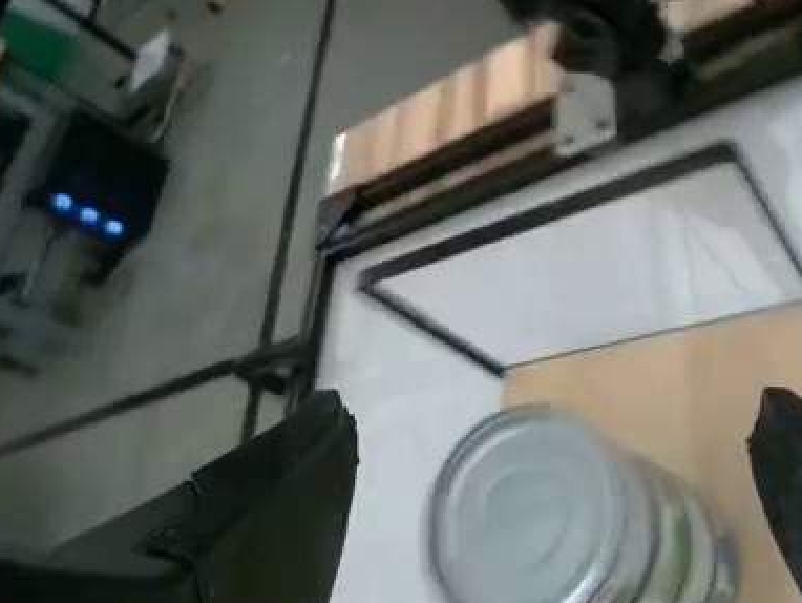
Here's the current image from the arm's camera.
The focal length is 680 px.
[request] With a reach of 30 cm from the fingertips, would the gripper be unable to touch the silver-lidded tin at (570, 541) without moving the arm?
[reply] nope
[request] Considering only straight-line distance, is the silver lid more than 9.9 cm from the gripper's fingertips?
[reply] yep
